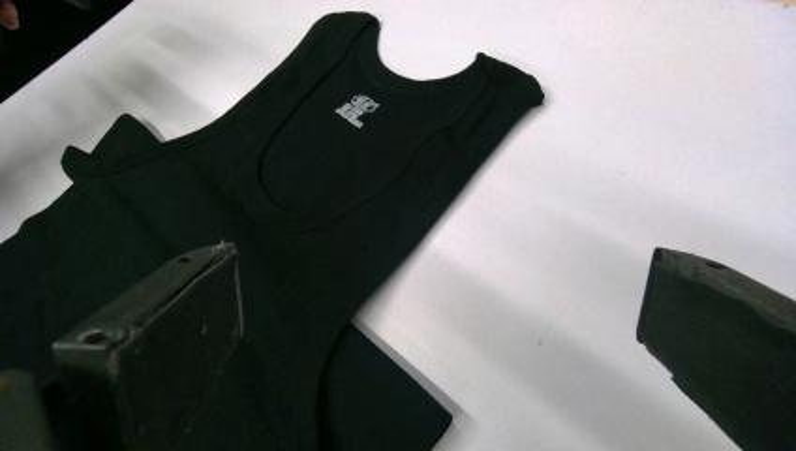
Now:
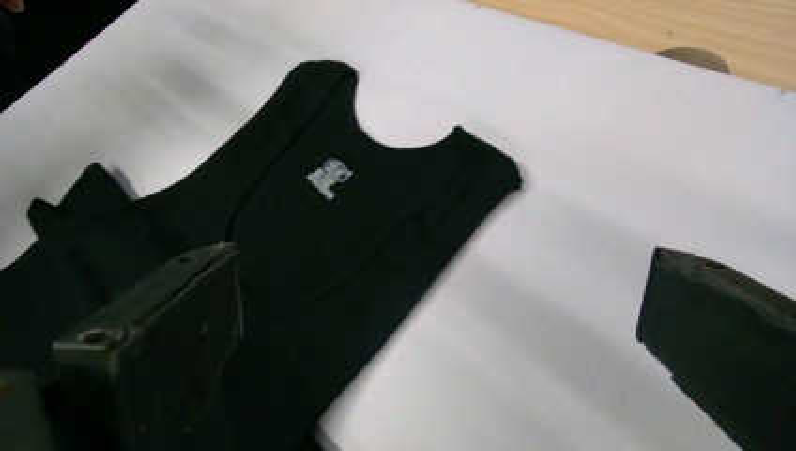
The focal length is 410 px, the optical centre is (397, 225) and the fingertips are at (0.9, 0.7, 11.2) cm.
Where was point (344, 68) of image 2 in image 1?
[367, 17]
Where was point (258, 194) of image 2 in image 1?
[288, 128]
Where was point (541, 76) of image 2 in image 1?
[557, 9]
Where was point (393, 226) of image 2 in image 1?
[422, 144]
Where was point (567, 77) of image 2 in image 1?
[583, 9]
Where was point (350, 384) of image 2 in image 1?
[386, 279]
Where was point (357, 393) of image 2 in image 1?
[395, 288]
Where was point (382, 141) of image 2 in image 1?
[407, 76]
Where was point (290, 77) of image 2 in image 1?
[314, 29]
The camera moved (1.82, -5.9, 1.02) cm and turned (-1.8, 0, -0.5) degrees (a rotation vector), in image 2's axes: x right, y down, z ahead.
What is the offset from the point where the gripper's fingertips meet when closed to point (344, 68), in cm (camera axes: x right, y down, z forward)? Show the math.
Match in image 1: (367, 17)
Lens distortion: small
With the camera's turn undone = (367, 17) rotated by (1.8, 0, 0.5) degrees = (368, 0)
Disparity in y = 0 - 68 = -68 px
Pixels from centre = 0 - 225 = -225 px
Depth = (focal length × move down - pixels from centre × move ahead) / disparity = (410 × (-5.9) - (-225) × 1.02) / (-68) = (-2419 - (-229.5)) / (-68) = -2189.5 / (-68) = 32.2 cm
Right of the camera = (x - centre x) × depth / focal length = (344 - 397) × 32.2 / 410 = -4.2 cm
Down from the camera = (y - centre y) × depth / focal length = (68 - 225) × 32.2 / 410 = -12.3 cm
From the fingertips = (right, down, depth) - fingertips = (-4.2, -12.3, 32.2) - (0.9, 0.7, 11.2) = (-5.1, -13.0, 21.0) cm
If I closed now, would that point be between the fingertips? no
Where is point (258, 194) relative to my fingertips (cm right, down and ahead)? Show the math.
Match in image 1: (288, 128)
Lens distortion: small
With the camera's turn undone = (288, 128) rotated by (1.8, 0, 0.5) degrees = (288, 113)
Disparity in y = 113 - 194 = -81 px
Pixels from centre = 113 - 225 = -112 px
Depth = (focal length × move down - pixels from centre × move ahead) / disparity = (410 × (-5.9) - (-112) × 1.02) / (-81) = (-2419 - (-114.24)) / (-81) = -2304.76 / (-81) = 28.5 cm
Right of the camera = (x - centre x) × depth / focal length = (258 - 397) × 28.5 / 410 = -9.7 cm
Down from the camera = (y - centre y) × depth / focal length = (194 - 225) × 28.5 / 410 = -2.2 cm
From the fingertips = (right, down, depth) - fingertips = (-9.7, -2.2, 28.5) - (0.9, 0.7, 11.2) = (-10.6, -2.9, 17.3) cm
If I closed now, would that point be between the fingertips? no
